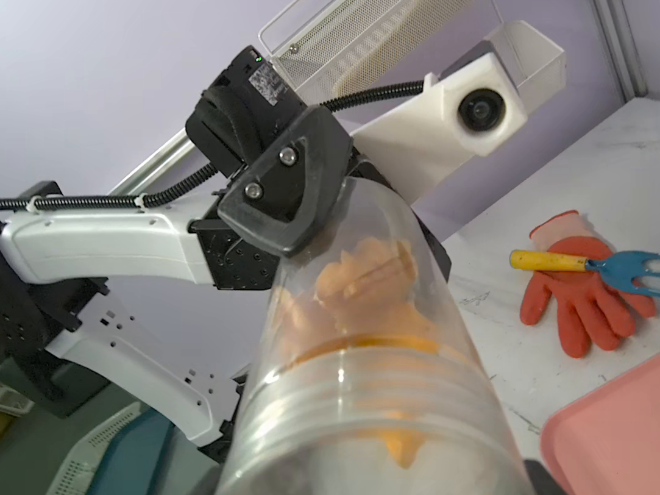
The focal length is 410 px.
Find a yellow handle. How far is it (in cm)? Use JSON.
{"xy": [525, 258], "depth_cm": 55.3}
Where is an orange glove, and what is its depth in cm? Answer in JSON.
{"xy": [593, 319], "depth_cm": 44.0}
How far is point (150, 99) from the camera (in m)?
0.630
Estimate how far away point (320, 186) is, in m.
0.147
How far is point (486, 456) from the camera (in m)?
0.071
